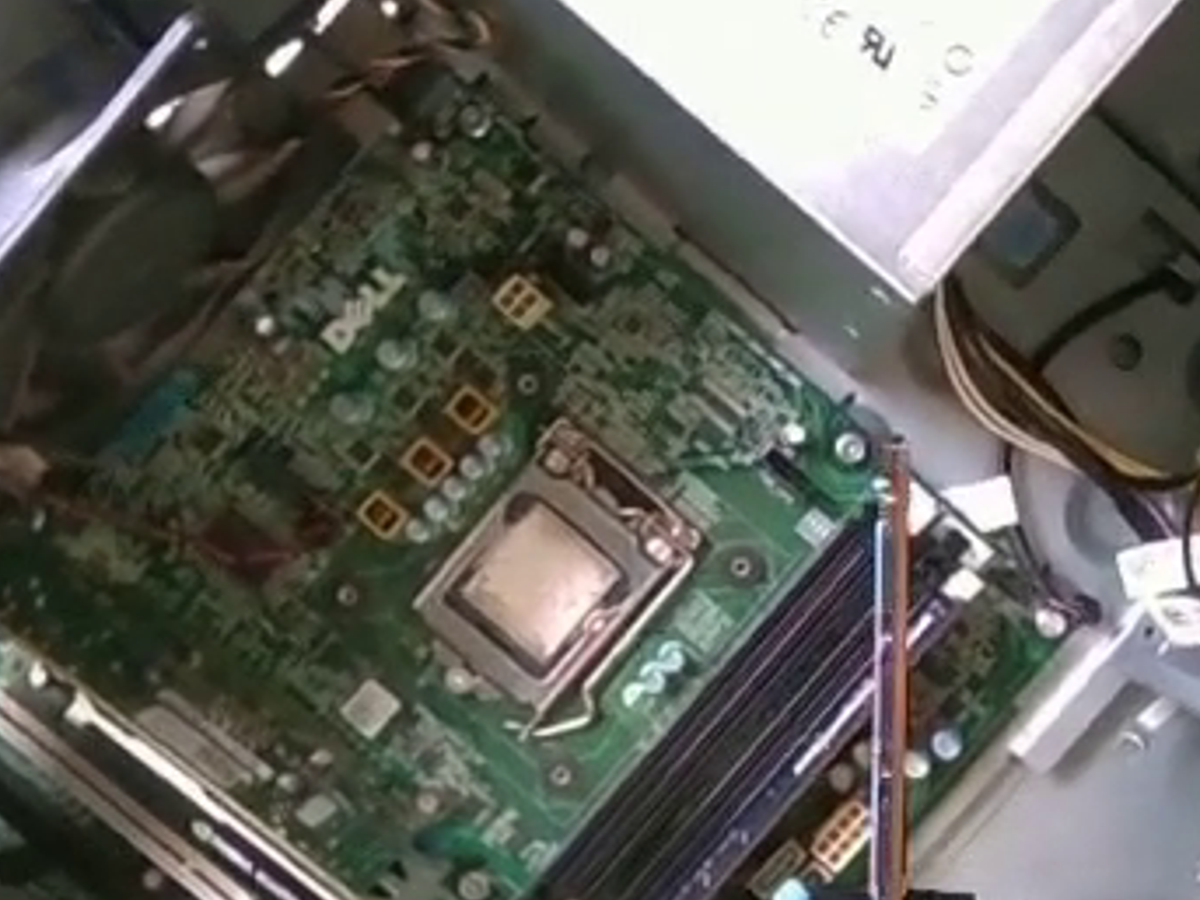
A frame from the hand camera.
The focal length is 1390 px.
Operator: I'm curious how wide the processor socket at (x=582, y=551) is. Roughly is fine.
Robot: 0.07 m
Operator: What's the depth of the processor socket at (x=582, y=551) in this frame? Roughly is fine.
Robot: 0.37 m
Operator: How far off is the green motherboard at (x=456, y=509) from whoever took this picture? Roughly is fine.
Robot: 0.37 m
